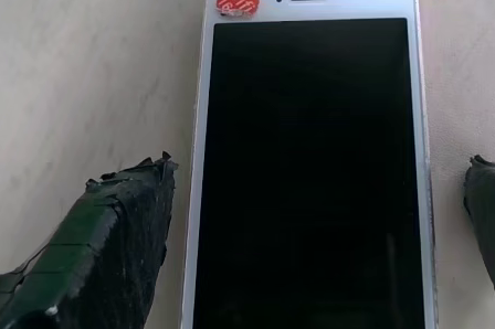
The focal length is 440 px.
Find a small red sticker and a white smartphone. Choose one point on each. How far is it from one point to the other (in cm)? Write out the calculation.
Small red sticker: at (239, 1), depth ~ 11.5 cm
White smartphone: at (287, 312), depth ~ 9.2 cm
Gap across the image ~ 7.4 cm
Depth gap = 11.5 - 9.2 = 2.3 cm
Straight-line distance = sqrt(gap across the image**2 + depth gap**2) = sqrt(7.4**2 + 2.3**2) = 7.7 cm
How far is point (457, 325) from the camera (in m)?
0.10
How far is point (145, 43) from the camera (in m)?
0.12
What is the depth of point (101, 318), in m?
0.06
